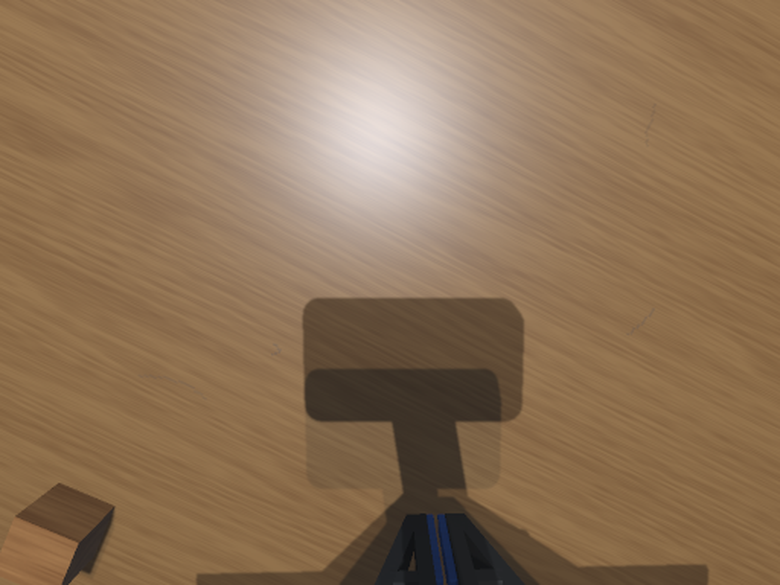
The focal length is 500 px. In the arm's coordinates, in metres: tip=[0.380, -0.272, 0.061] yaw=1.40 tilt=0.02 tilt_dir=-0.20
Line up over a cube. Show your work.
Cube: pixel (54, 538)
Spot straight below the gripper: (427, 469)
Offset right in the picture ≈ -0.102 m
Offset up in the picture ≈ -0.009 m
Picture right, in the arm's axes = (cos(yaw), sin(yaw)) = (cos(1.40), sin(1.40)) = (0.170, 0.985)
Picture up, in the arm's axes = (-sin(yaw), cos(yaw)) = (-0.985, 0.170)
Move = offset right × picture right + offset up × picture up = -0.102 × (0.170, 0.985) + (-0.009) × (-0.985, 0.170) = (-0.008, -0.102) m
Goal = tip + move = (0.380, -0.272) + (-0.008, -0.102) = (0.372, -0.374) m
Length of the move = √((-0.008)² + (-0.102)²) = 0.102 m
Lined up to begin with (within 0.02 m)? 0.102 ≥ 0.02, so no
